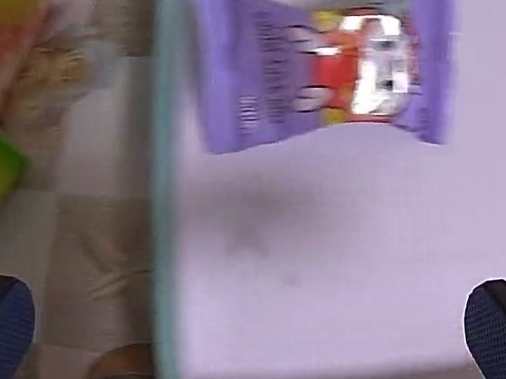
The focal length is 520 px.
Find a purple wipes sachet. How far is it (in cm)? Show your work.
Location: (280, 72)
Edge pixels: (200, 69), (450, 62)
Span in the image = sqrt((450 - 200)^2 + (69 - 62)^2) = 250 px
Actual span: about 9.3 cm
Depth = focal length * actual span / span in the image = 520 * 9.3 / 250 = 19.3 cm
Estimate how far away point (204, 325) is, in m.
0.174
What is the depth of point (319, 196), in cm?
18.9
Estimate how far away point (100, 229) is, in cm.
19.2
